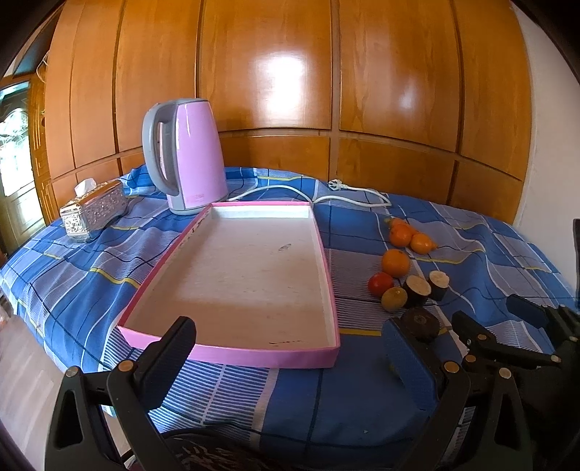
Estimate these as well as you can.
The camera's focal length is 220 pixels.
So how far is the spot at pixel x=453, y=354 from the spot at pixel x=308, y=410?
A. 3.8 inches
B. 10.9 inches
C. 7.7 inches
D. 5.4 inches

D

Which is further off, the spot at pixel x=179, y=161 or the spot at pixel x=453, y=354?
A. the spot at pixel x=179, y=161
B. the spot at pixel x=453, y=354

A

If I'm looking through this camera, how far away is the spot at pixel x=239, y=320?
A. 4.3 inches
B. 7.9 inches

B

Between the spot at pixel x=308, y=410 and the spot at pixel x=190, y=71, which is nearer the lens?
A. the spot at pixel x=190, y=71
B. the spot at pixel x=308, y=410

B

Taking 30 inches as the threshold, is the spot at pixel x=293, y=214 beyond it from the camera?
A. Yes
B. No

B

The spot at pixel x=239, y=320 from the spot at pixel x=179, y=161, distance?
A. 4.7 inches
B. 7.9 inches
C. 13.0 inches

C

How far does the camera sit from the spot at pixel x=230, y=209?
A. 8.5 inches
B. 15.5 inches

B

